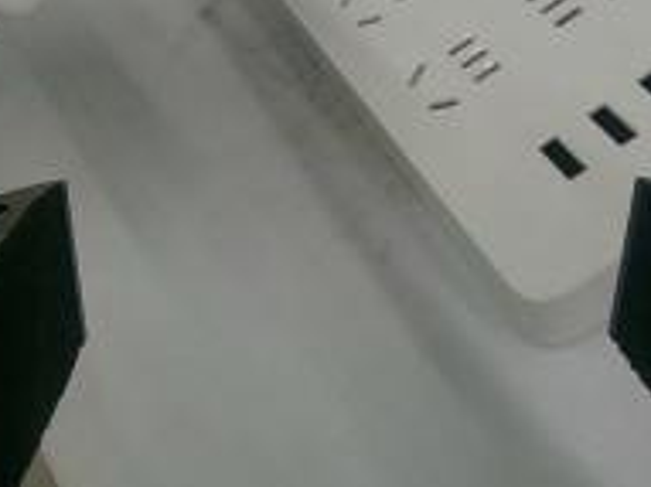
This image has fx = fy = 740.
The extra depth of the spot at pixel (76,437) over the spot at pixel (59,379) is 0.12 m.
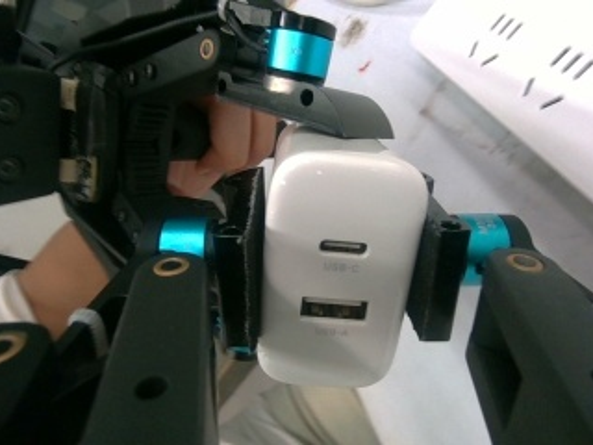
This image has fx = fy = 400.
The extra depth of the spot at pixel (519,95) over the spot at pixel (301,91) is 0.08 m.
